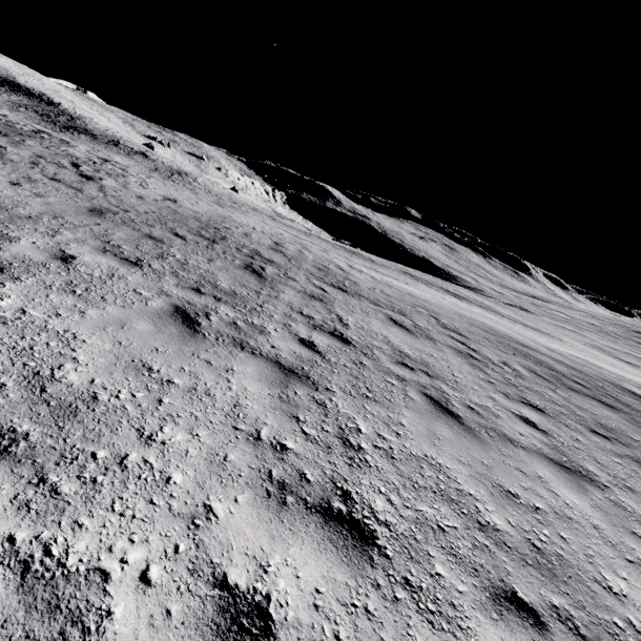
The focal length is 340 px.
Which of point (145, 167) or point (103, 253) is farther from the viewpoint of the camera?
point (145, 167)

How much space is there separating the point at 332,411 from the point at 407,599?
1.99m

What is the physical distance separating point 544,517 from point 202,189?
64.5 metres

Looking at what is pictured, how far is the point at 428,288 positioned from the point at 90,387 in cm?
4479

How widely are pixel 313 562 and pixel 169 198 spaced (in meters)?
15.7

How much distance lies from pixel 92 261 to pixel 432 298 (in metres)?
15.7

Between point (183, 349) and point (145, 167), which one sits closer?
point (183, 349)

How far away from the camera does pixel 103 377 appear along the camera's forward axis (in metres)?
3.07

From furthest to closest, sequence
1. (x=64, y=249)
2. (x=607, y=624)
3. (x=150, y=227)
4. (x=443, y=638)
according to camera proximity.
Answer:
(x=150, y=227) → (x=64, y=249) → (x=607, y=624) → (x=443, y=638)

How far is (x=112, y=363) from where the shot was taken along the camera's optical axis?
3.31 m

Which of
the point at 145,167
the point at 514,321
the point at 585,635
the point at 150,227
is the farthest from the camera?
the point at 145,167

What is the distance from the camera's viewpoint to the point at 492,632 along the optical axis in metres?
2.16

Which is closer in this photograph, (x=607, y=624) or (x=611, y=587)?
(x=607, y=624)

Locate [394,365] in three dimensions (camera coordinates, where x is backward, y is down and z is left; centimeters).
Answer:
(-616, 82, -136)

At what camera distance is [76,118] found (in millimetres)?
75575

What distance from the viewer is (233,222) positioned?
50.4 feet

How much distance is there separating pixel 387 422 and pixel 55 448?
10.7 feet

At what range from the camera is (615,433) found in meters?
6.98

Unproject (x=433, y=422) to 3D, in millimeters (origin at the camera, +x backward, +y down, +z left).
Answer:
(-4596, 1406, -1549)

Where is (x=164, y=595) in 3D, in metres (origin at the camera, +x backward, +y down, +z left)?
(-1.70, 1.40, 0.79)

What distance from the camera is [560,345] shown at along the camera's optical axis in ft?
118

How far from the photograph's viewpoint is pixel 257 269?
29.5 ft

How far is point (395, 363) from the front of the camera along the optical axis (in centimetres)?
628
